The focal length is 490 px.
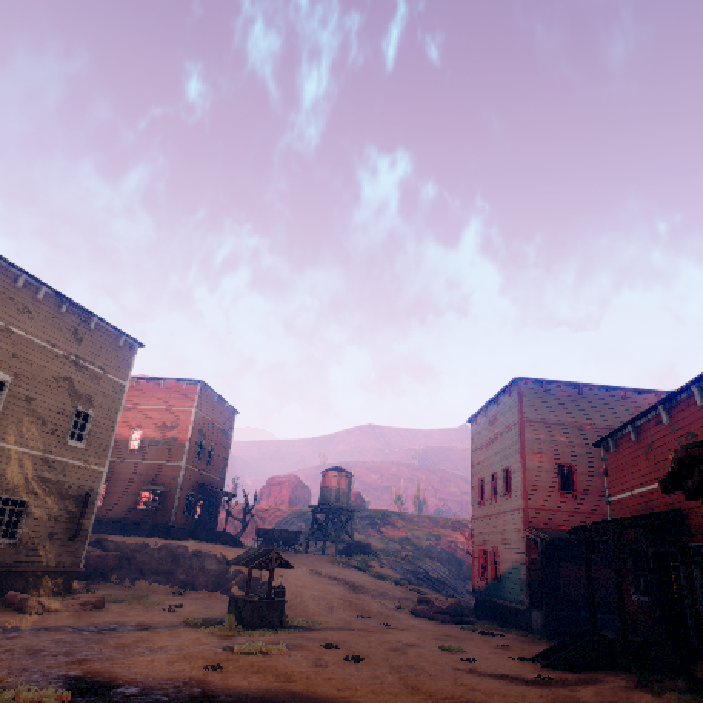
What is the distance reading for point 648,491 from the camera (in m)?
14.9

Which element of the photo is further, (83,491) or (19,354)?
(83,491)

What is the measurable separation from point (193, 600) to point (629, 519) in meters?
17.6

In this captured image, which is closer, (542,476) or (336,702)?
(336,702)

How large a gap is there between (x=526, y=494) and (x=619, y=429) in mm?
6661

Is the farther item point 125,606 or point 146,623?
point 125,606

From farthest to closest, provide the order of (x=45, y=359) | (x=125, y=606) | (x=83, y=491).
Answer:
(x=83, y=491), (x=45, y=359), (x=125, y=606)

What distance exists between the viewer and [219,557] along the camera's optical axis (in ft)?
84.2

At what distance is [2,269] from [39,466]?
7.35 meters

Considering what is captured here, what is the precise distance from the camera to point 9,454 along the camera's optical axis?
682 inches

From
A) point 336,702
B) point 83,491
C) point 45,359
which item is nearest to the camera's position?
point 336,702

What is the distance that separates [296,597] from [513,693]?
1437 centimetres

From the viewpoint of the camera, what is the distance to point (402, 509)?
2730 inches

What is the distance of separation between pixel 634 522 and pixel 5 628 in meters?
16.3

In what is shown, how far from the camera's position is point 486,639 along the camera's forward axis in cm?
1695

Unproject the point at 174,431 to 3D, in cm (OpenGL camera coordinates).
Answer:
(-1266, -577, -3488)

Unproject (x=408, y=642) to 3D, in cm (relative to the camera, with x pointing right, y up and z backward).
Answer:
(171, -877, -1457)

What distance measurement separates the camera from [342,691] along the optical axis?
8.74m

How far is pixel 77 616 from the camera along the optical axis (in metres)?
14.5

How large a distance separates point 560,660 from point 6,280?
21.2m

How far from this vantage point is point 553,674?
11.5 metres

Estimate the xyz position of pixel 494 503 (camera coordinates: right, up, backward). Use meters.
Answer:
(7.50, -8.04, -25.69)

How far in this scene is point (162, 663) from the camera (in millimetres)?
9396
